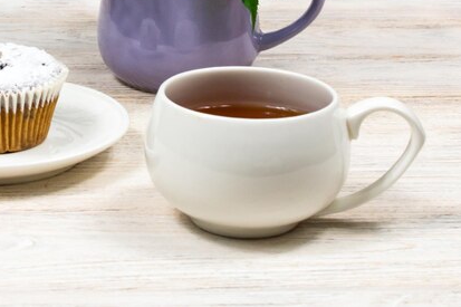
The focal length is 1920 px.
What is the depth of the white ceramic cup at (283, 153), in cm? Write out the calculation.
Opposite edges: (144, 141), (424, 141)
Real size: about 12.1 cm
Size in the image = 424 - 144 = 280 px
Distance from the camera = focal length * real size / size in the image = 1920 * 12.1 / 280 = 83.0 cm
